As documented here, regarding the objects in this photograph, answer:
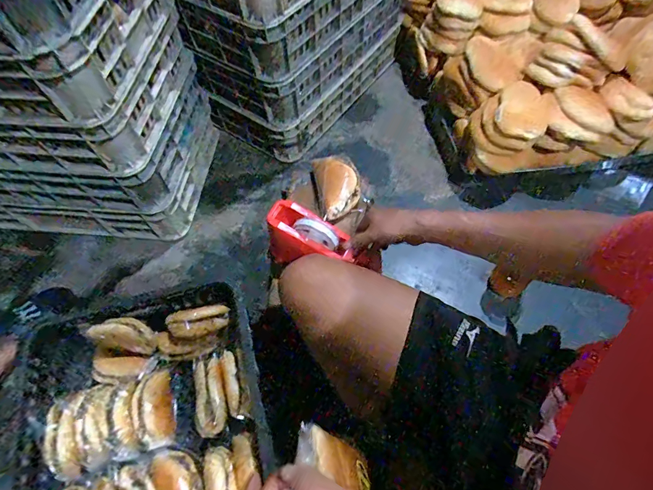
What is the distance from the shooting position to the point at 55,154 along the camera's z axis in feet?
2.509

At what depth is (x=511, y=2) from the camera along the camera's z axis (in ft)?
3.644

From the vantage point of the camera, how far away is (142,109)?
0.791 metres

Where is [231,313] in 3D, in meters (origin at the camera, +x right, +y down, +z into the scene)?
(-0.198, 0.144, 0.813)

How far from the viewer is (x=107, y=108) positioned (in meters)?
0.677

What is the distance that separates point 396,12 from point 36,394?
53.79 inches

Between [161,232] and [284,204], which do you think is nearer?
[284,204]

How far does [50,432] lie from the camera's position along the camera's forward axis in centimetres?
70.9

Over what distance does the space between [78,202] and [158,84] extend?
347 mm

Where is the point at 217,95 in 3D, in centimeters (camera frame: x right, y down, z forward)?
(-30.5, -41.9, 109.1)

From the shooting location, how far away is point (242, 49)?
0.897 meters

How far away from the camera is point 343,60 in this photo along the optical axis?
1124 millimetres

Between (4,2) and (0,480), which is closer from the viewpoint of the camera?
(4,2)

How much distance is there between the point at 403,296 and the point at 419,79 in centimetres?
102.1

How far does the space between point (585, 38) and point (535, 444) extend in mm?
979

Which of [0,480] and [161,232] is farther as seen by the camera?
[161,232]

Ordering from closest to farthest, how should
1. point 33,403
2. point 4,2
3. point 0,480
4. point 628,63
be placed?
1. point 4,2
2. point 0,480
3. point 33,403
4. point 628,63

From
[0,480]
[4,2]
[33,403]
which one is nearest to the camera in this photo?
[4,2]

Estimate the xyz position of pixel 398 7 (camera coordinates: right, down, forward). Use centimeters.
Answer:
(22.4, -73.9, 121.2)

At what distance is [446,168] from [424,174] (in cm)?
6.6

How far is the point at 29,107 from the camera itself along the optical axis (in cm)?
66.8

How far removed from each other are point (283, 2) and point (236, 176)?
1.566 feet

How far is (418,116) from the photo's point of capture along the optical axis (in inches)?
51.46
